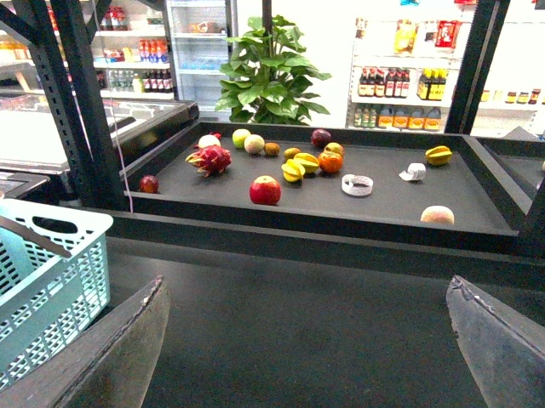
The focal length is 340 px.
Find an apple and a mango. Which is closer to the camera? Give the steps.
Apple: at (265, 191), depth ≈ 99.8 cm
Mango: at (438, 215), depth ≈ 89.7 cm
Depths: 89.7 < 99.8
Closer: mango
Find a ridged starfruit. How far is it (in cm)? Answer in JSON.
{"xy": [438, 153], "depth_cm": 129.7}
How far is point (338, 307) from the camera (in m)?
0.676
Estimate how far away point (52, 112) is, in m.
0.787
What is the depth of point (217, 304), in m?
0.686
